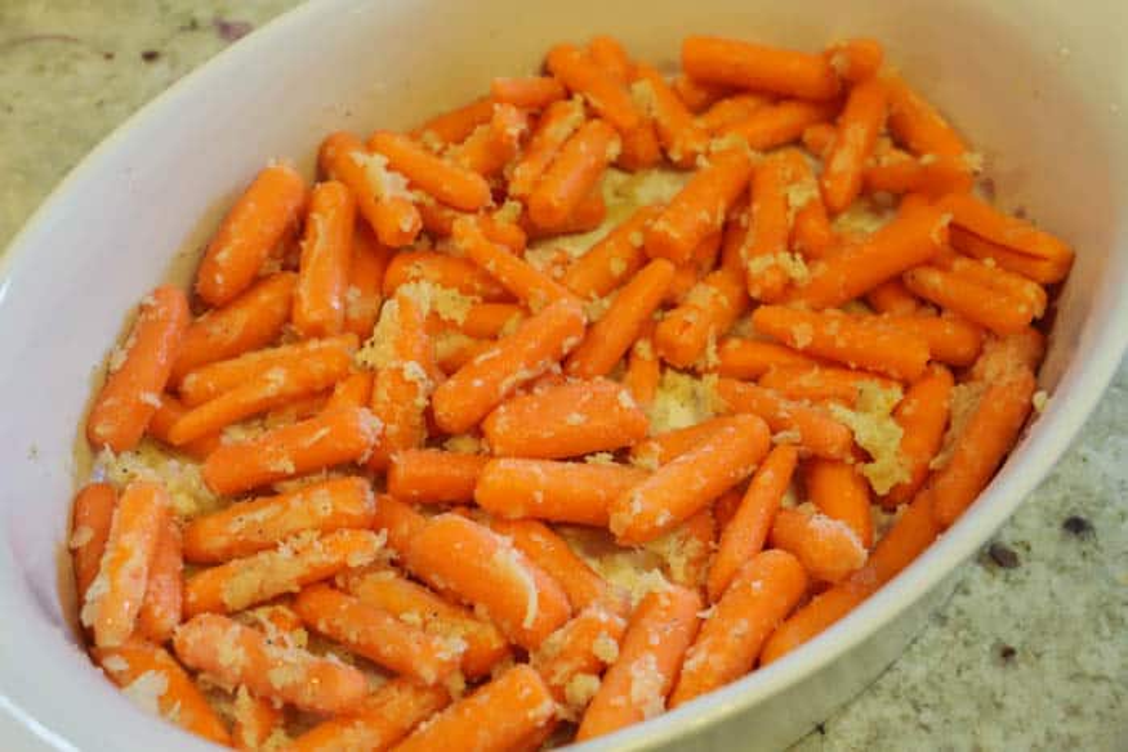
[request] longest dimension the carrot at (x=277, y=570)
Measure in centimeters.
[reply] About 5.0 centimetres
